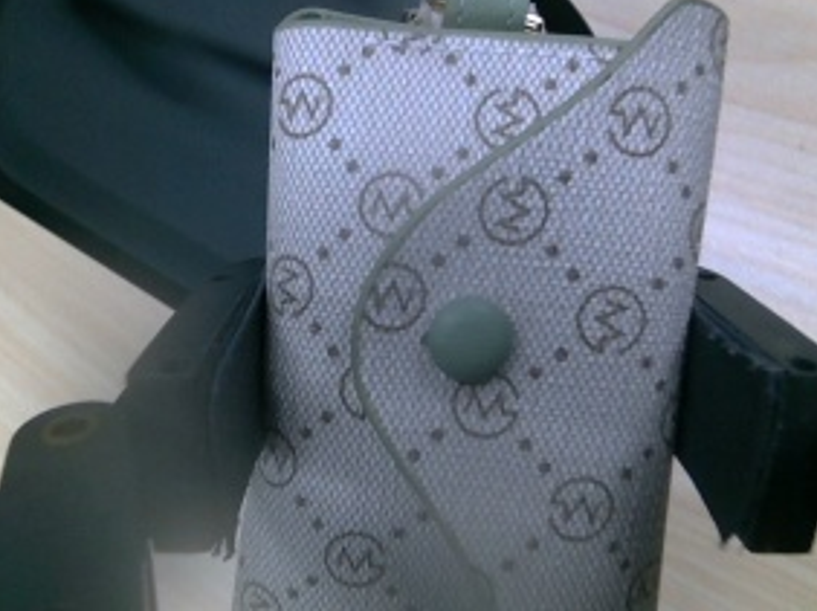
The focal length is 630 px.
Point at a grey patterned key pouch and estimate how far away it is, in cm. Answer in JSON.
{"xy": [493, 337], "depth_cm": 6.6}
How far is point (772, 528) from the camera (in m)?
0.066
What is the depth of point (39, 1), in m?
0.278
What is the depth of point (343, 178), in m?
0.071
